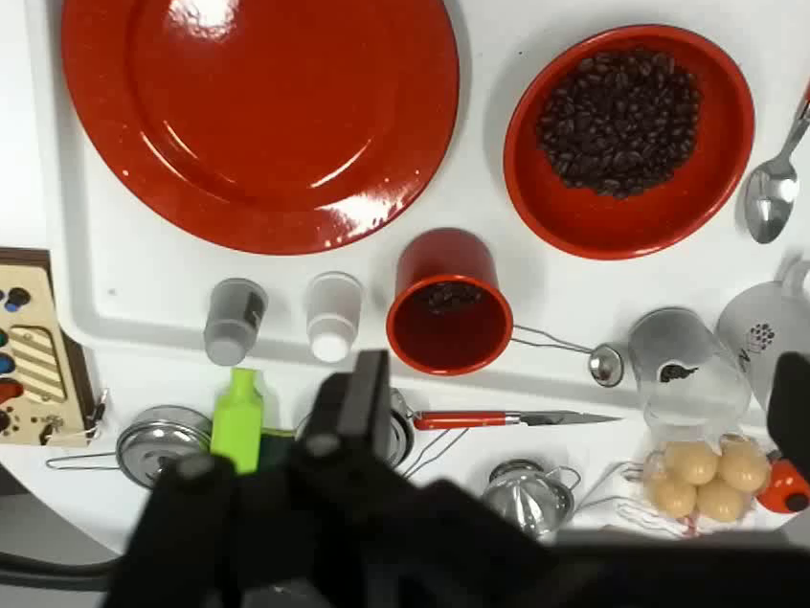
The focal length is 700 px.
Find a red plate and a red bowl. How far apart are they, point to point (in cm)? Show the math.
Red plate: pixel (258, 95), depth ≈ 48.0 cm
Red bowl: pixel (663, 219), depth ≈ 52.5 cm
Gap across the image ≈ 30.2 cm
Depth gap = 52.5 - 48.0 = 4.5 cm
Total distance = sqrt(gap across the image^2 + depth gap^2) = sqrt(30.2^2 + 4.5^2) = 30.5 cm
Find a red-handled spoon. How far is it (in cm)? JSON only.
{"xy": [775, 191], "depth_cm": 54.0}
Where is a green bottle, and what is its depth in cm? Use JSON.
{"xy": [240, 420], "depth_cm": 60.6}
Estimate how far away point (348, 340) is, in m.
0.53
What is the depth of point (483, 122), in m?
0.51
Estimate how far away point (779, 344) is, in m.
0.54
